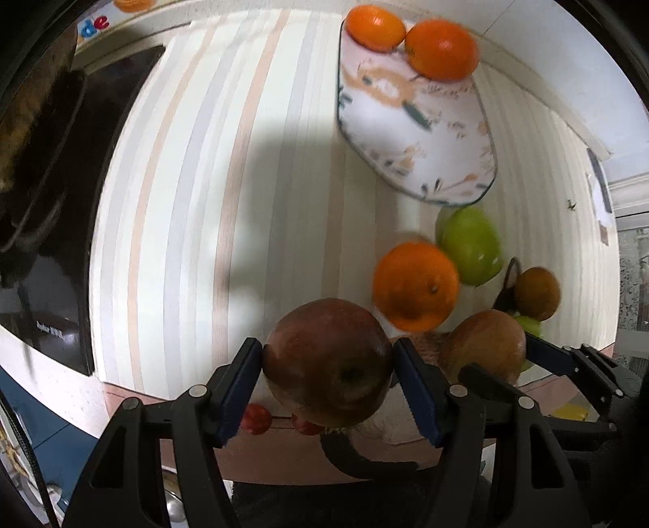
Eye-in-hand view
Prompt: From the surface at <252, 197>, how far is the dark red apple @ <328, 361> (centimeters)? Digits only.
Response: 13.7

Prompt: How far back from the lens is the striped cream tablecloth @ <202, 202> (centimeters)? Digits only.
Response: 17.3

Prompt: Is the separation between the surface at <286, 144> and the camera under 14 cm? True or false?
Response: False

